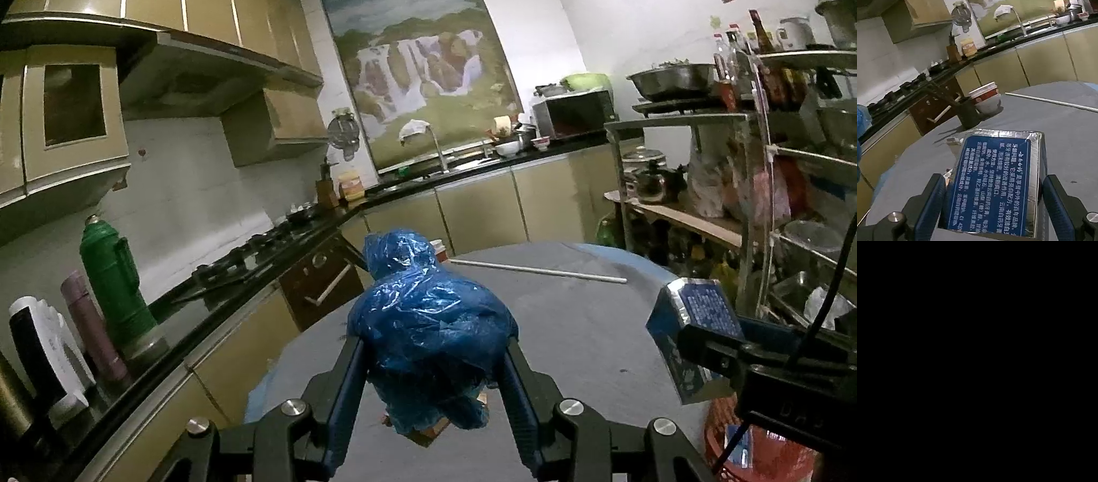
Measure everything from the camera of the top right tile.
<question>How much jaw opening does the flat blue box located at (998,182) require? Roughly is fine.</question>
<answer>5 cm</answer>
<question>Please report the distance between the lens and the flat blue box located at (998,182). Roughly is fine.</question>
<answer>11 cm</answer>
